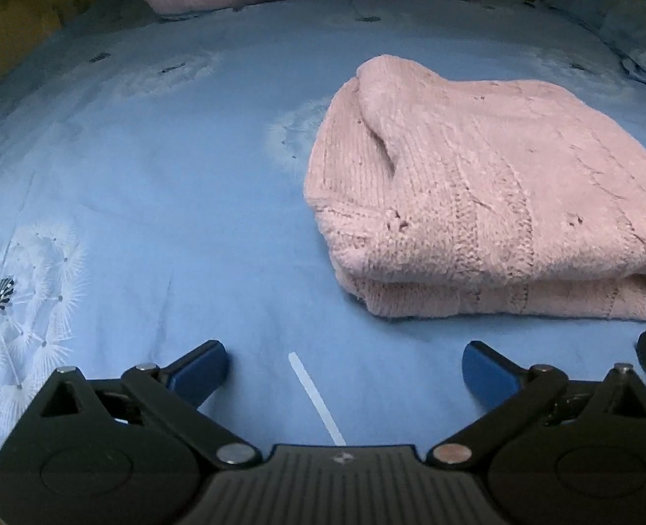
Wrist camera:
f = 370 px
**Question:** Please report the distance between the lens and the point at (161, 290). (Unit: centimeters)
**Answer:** 18.6 cm

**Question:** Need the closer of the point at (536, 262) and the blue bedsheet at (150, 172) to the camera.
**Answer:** The point at (536, 262)

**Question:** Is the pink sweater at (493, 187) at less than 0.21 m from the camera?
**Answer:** Yes

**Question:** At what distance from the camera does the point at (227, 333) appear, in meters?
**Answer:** 0.166 m

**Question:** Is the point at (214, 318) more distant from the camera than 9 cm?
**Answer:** Yes

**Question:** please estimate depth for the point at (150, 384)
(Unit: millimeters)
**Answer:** 86 mm

